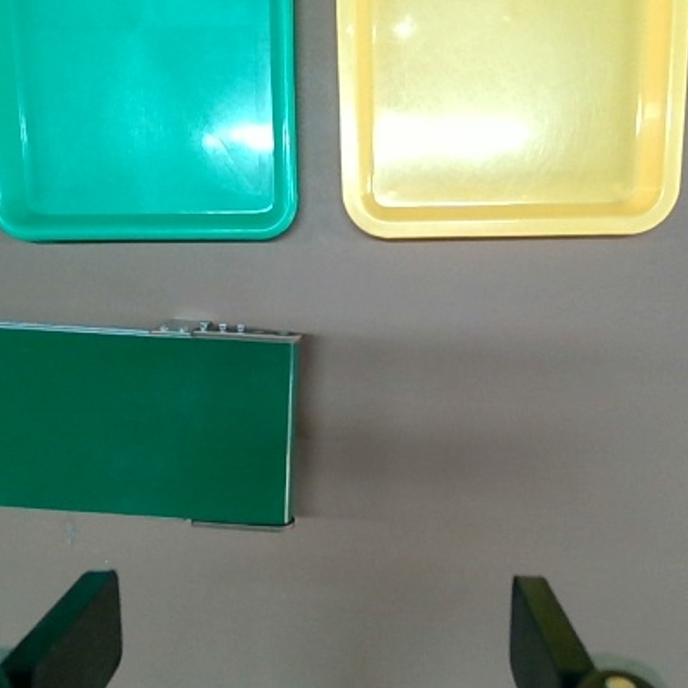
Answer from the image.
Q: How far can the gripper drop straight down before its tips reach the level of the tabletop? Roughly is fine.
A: 0.42 meters
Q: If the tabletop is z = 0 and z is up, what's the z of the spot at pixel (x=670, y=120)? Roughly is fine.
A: 0.02 meters
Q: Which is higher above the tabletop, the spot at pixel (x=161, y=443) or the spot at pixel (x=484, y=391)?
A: The spot at pixel (x=161, y=443)
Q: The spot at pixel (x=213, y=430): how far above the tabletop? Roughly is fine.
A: 0.07 meters
